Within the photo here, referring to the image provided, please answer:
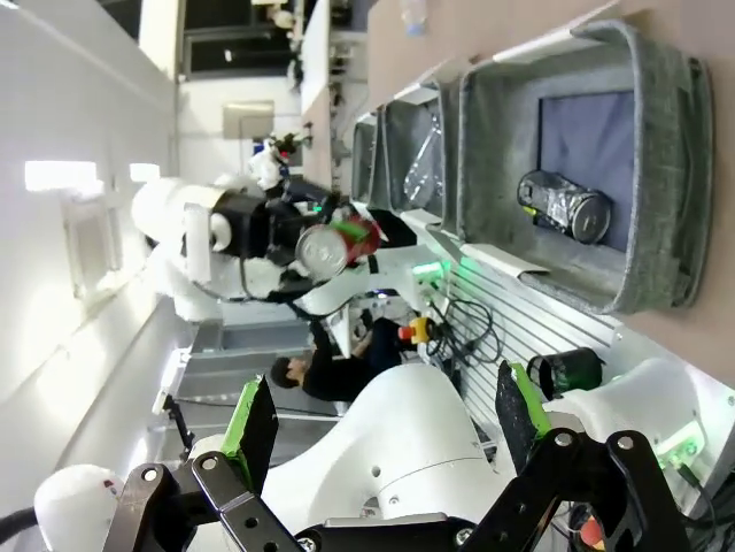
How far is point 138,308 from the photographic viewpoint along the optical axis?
396.3cm

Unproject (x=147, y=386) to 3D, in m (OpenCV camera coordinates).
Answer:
(-2.250, 1.039, 3.968)

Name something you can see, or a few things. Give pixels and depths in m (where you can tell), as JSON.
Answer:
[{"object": "red can", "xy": [333, 248]}, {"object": "basket", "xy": [656, 173], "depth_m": 0.233}, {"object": "black can", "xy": [564, 206], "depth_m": 0.387}]

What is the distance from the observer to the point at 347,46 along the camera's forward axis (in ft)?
6.067

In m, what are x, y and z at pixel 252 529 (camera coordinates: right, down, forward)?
(-0.022, 0.050, 0.075)

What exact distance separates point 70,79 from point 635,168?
12.475 ft

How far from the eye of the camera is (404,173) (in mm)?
791

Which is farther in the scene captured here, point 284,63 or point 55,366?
point 284,63

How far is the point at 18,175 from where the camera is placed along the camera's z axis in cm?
189.9

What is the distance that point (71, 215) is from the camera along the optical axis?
2646 millimetres

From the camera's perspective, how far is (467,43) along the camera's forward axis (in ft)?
1.949

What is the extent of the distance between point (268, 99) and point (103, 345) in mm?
4224

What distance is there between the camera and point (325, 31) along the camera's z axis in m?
1.747

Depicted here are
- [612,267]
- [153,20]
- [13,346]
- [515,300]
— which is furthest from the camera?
[153,20]

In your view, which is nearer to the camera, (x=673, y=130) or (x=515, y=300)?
(x=673, y=130)

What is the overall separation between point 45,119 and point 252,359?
424.6 cm

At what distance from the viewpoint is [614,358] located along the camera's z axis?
0.558 metres

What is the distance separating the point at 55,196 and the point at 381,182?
9.046 feet
